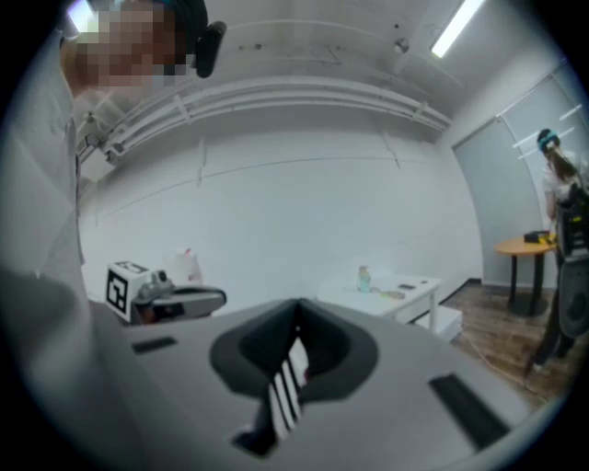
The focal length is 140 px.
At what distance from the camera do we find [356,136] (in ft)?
5.278

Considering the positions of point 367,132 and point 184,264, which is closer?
point 184,264

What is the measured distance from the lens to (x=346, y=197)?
4.662 ft

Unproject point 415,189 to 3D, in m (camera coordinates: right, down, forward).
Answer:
(1.609, -0.568, 1.535)

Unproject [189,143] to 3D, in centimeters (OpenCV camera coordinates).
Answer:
(-150.5, -118.6, 142.1)

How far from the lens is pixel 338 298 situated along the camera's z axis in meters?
1.036

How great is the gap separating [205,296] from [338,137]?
203.0cm

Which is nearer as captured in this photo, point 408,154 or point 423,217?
point 423,217

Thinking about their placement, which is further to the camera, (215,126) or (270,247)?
(215,126)

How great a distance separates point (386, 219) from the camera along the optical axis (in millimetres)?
1420

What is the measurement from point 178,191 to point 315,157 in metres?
1.664

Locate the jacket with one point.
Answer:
[287, 387]

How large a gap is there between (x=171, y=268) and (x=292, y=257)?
1.174 meters

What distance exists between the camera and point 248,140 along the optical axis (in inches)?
58.38

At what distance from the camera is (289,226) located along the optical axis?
4.347 feet

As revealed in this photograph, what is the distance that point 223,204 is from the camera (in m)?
1.313

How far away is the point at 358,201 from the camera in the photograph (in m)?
1.424

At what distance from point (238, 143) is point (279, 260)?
1490 mm
